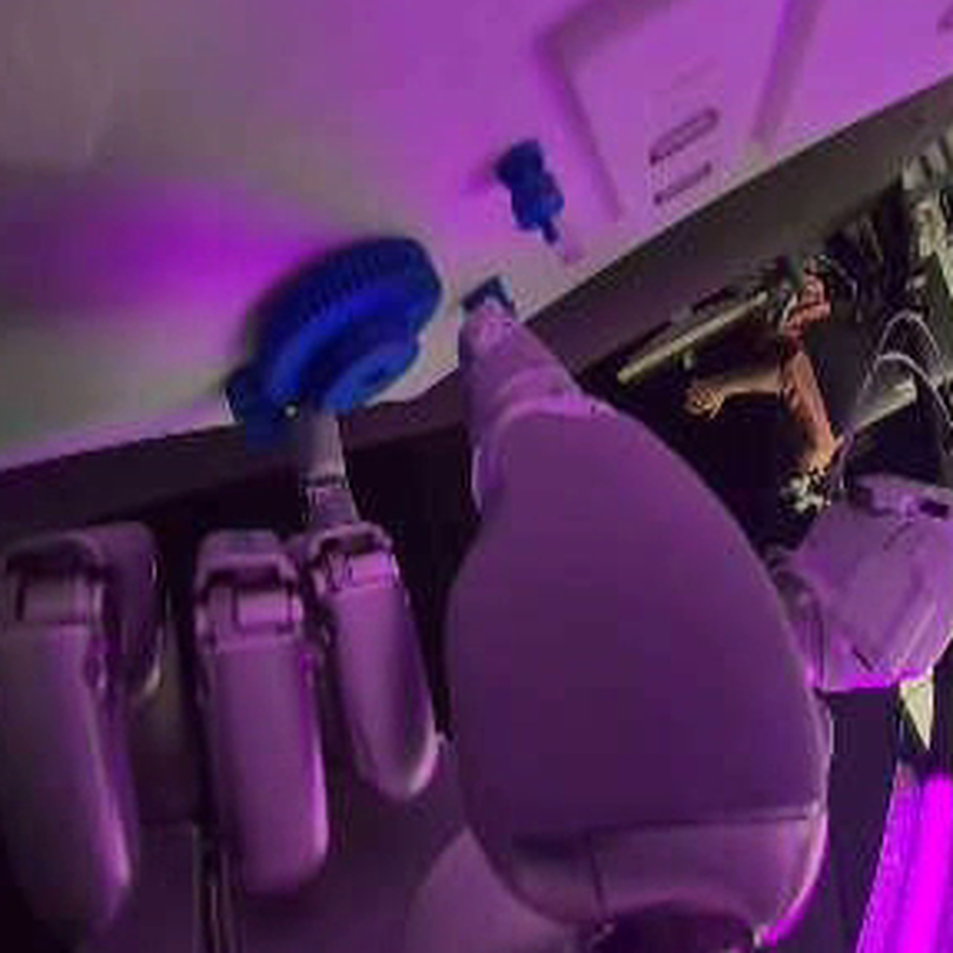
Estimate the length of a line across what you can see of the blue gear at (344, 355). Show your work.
Actual size: about 3.8 cm
Endpoints: (292, 285), (374, 394)
Size in pixels = sqrt((374 - 292)^2 + (394 - 285)^2) = 136 px
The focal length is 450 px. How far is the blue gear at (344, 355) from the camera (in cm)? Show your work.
Distance = focal length * actual size / size in pixels = 450 * 3.8 / 136 = 12.6 cm
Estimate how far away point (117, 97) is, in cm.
4.3
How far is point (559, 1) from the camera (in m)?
0.06
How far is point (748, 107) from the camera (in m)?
0.11
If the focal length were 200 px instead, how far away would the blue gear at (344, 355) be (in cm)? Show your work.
Distance = focal length * actual size / size in pixels = 200 * 3.8 / 136 = 5.6 cm
